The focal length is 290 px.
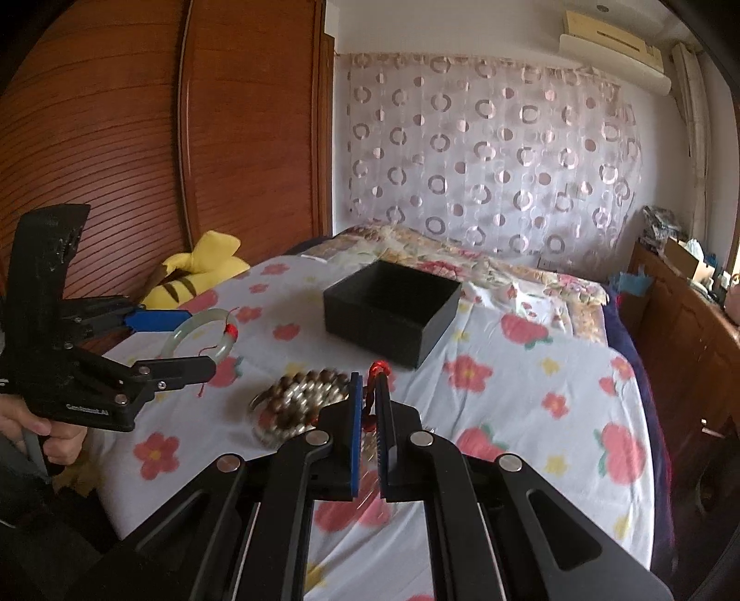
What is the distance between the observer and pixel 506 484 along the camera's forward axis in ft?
0.187

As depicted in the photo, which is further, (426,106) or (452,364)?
(426,106)

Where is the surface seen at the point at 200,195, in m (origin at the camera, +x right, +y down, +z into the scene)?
(-0.562, -0.385, 0.770)

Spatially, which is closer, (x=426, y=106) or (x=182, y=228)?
(x=182, y=228)

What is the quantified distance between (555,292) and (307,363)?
114.2 cm

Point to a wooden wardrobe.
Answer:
[139,139]

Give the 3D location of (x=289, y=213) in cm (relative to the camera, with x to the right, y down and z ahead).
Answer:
(-36.4, -44.9, 122.2)

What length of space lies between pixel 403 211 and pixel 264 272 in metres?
1.833

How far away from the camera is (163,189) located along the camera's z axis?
65.7 cm

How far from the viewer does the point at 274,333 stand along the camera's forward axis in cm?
34.9

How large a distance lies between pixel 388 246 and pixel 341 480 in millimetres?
1282

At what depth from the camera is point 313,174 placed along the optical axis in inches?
49.66

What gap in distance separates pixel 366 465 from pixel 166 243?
2.993 feet

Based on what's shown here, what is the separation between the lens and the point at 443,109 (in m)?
1.588

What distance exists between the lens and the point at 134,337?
0.320 metres

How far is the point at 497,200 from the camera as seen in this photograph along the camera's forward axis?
175.5 centimetres

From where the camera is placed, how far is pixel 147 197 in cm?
61.8

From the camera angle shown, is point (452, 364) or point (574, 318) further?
point (574, 318)
